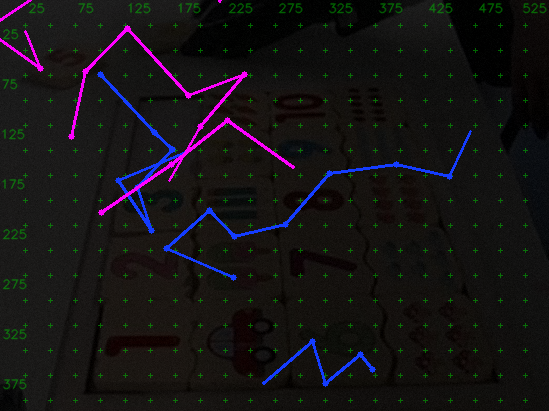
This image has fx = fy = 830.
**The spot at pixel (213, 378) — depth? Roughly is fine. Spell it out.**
Twenty-three centimetres.

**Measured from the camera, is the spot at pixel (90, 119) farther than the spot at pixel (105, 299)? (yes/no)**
Yes.

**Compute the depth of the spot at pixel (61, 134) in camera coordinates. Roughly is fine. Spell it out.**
Thirty-six centimetres.

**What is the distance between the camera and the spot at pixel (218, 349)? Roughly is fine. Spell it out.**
Twenty-four centimetres.

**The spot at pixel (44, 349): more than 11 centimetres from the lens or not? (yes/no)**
Yes.

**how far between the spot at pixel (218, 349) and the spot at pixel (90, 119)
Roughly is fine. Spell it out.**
Seventeen centimetres.

